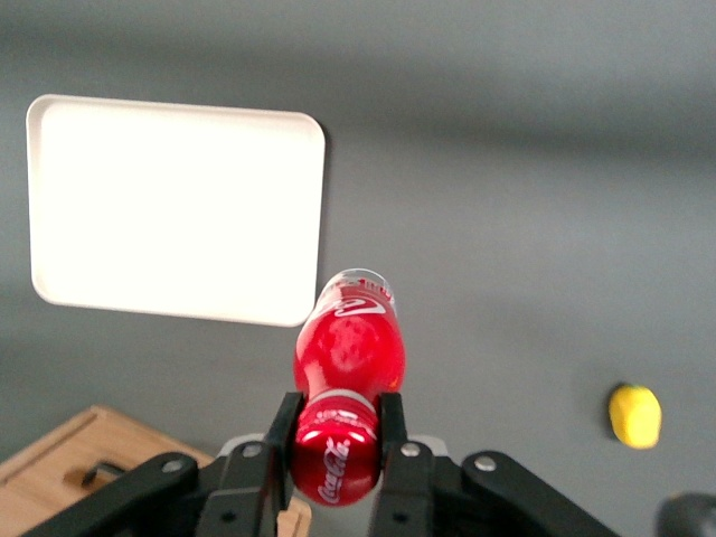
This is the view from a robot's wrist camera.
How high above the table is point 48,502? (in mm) Its height is 137 mm.
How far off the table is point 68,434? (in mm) Its height is 54 mm.
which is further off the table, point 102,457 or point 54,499 Point 54,499 is higher.
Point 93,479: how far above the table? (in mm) Its height is 97 mm.
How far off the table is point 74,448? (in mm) It's 71 mm up.
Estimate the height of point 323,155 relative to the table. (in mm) It's 0 mm up.
